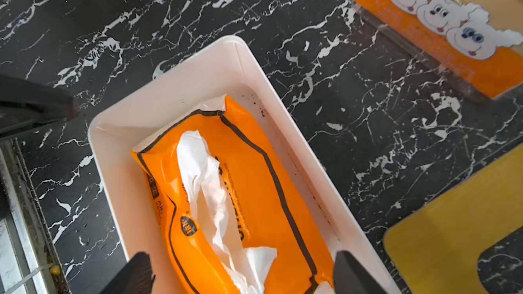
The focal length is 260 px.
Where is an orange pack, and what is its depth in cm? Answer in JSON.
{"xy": [273, 219], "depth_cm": 17.5}
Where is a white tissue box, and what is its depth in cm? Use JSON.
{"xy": [126, 120], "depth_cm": 21.2}
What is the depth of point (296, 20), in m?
0.298
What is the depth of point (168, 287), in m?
0.184
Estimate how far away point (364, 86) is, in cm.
26.5
